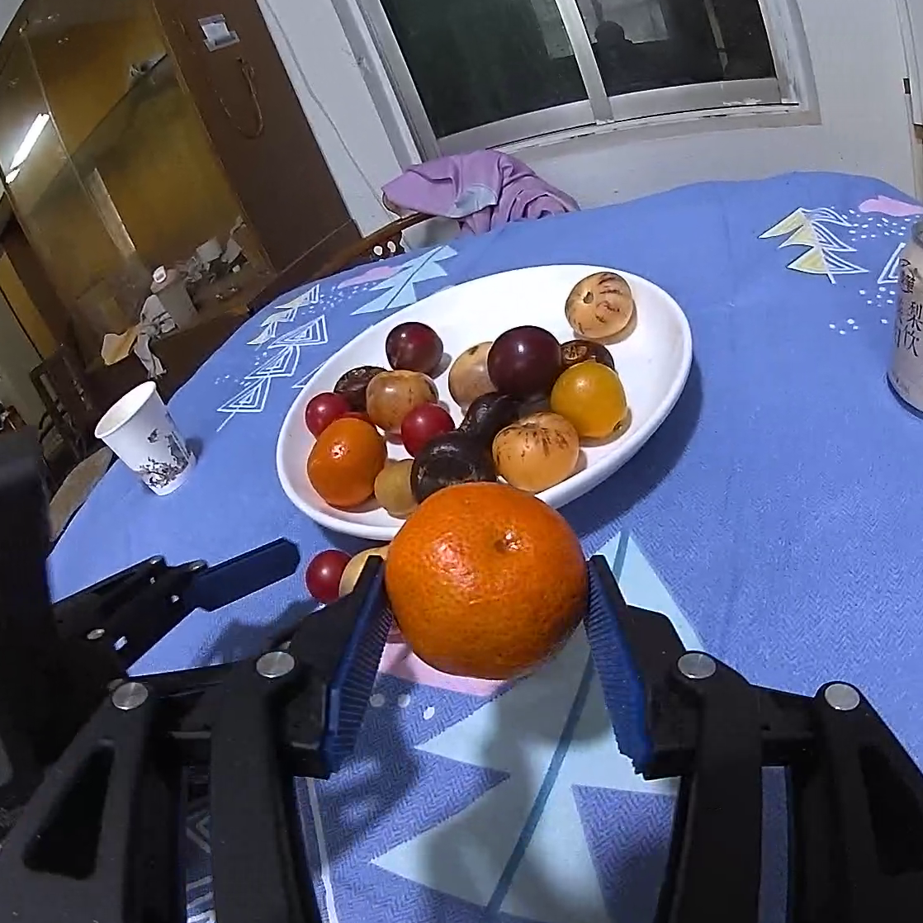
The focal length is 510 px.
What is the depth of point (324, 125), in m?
1.26
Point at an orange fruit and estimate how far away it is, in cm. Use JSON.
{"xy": [483, 568], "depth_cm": 10.0}
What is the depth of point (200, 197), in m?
1.09
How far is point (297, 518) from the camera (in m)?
0.30
